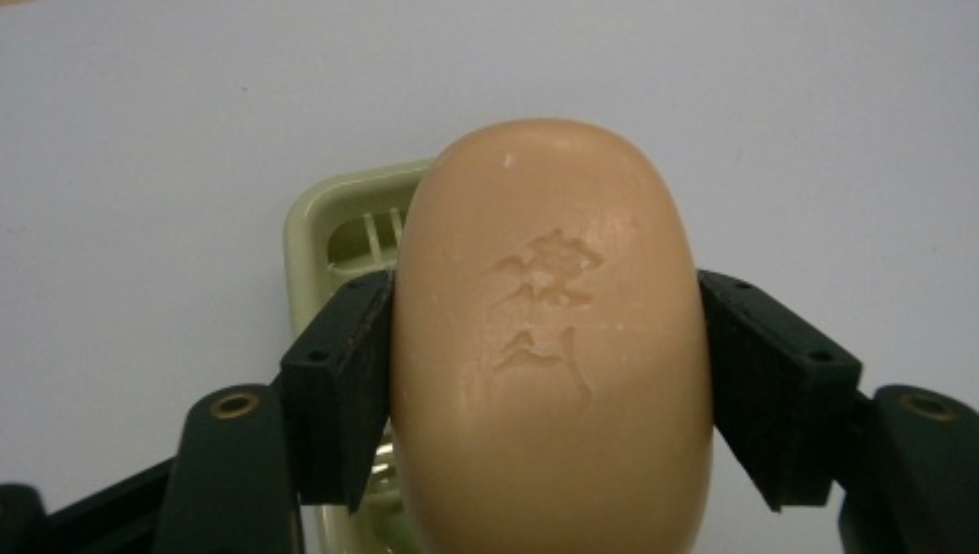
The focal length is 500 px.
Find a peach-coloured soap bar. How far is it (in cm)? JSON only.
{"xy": [552, 375], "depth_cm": 7.4}
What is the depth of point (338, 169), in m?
0.20
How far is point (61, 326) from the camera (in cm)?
16.5
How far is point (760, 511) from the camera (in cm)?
14.9
